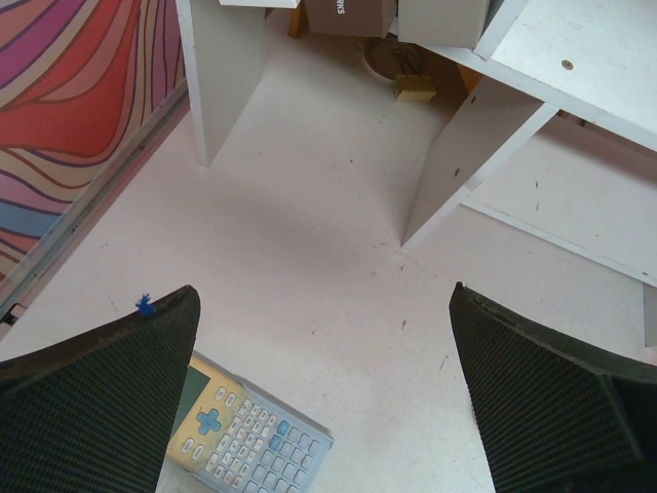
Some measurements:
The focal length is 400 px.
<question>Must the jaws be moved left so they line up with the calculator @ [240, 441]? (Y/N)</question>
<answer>Y</answer>
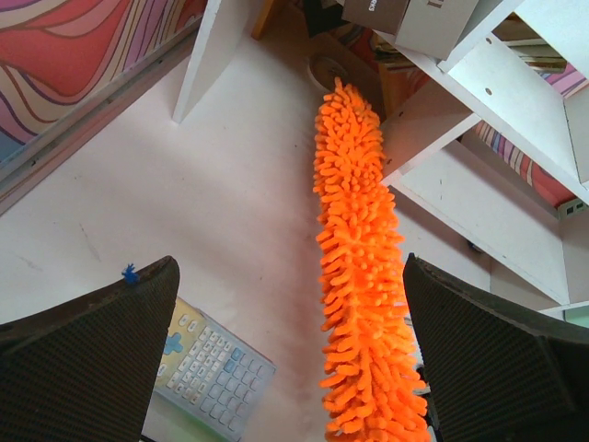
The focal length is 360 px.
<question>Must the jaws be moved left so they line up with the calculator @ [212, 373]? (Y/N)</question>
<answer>Y</answer>
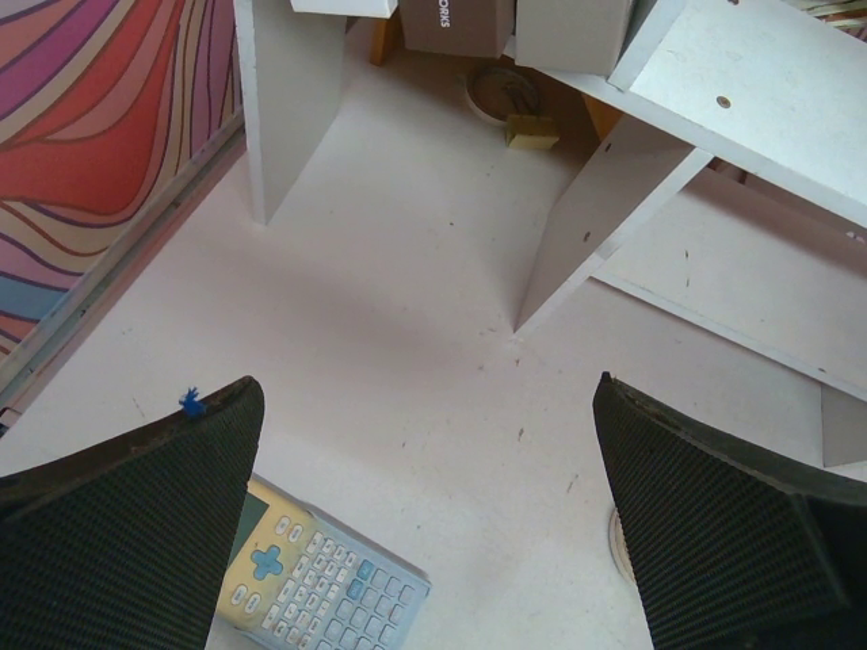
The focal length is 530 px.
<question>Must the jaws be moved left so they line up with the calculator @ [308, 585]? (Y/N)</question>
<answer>Y</answer>
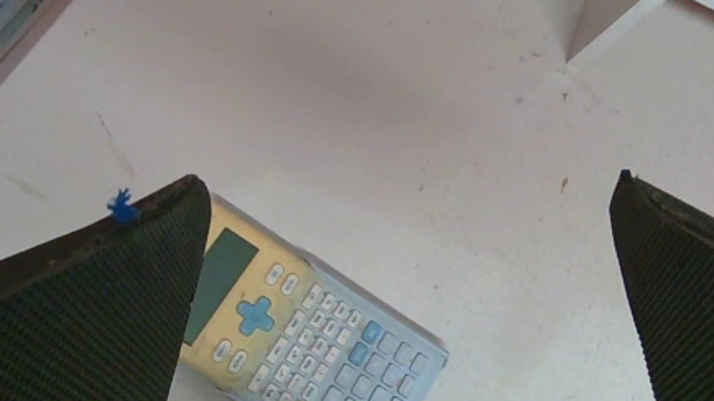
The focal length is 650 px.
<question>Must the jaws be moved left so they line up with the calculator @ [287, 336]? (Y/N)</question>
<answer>Y</answer>
